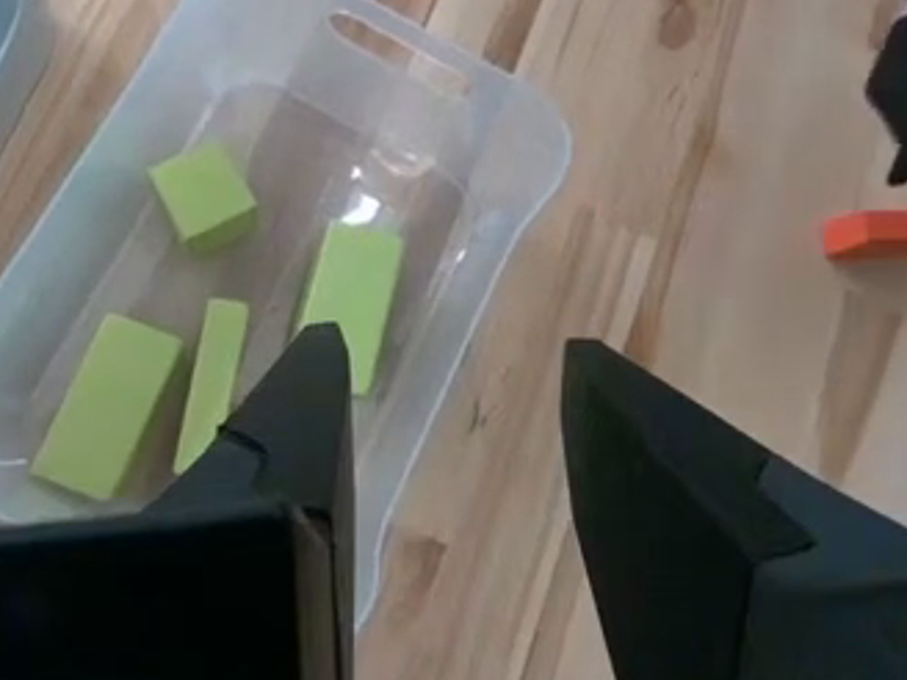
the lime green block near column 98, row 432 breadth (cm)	3
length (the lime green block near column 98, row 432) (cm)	6
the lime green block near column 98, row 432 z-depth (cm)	31
